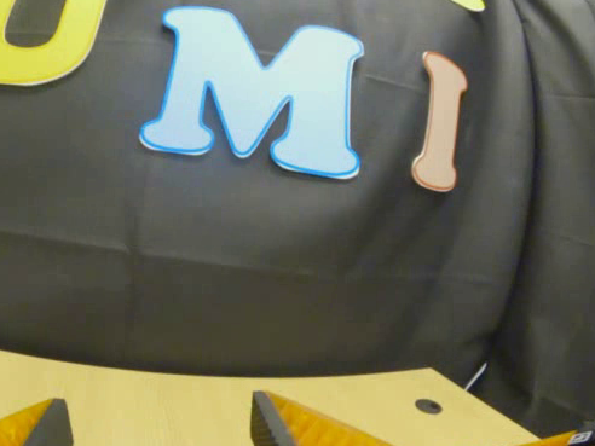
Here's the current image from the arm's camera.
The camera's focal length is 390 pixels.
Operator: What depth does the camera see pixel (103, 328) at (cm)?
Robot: Approximately 58.9 centimetres.
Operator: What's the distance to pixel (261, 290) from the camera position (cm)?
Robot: Approximately 71.5 centimetres.
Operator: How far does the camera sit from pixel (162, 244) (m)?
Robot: Approximately 0.633 metres.
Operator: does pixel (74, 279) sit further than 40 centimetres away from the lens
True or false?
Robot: True.
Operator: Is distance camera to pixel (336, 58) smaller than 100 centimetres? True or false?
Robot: True.
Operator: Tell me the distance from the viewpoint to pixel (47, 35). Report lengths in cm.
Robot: Approximately 52.5 centimetres.
